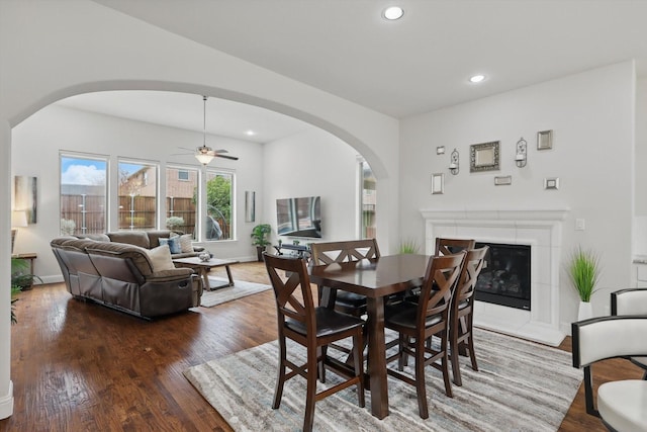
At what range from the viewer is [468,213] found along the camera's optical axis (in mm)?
4164

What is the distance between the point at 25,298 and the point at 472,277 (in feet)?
20.0

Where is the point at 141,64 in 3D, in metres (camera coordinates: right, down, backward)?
(-1.40, -1.16, -2.47)

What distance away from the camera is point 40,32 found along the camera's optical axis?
6.71ft

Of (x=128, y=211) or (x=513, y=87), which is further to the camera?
(x=128, y=211)

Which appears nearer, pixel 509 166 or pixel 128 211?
pixel 509 166

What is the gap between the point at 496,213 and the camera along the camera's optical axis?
3900mm

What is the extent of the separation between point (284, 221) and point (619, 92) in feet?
20.9

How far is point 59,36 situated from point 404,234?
4.34m

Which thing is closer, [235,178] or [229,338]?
[229,338]

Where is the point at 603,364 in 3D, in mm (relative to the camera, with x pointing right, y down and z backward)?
(2376, 1263, -2738)

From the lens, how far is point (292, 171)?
315 inches

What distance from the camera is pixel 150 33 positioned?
2502 mm

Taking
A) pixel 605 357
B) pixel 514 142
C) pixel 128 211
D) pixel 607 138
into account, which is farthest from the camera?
pixel 128 211

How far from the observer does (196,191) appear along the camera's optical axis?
792cm

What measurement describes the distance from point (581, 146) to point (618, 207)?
0.71 m

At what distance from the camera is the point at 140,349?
3.01 m

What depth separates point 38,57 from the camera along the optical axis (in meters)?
2.04

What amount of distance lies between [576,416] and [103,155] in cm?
792

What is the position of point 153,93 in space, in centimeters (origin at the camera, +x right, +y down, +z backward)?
(-276, -198, -521)

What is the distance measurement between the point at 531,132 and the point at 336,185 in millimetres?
3856

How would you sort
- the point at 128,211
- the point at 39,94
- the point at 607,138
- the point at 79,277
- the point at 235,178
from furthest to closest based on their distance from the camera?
the point at 235,178, the point at 128,211, the point at 79,277, the point at 607,138, the point at 39,94

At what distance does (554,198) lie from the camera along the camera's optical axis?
3549 mm
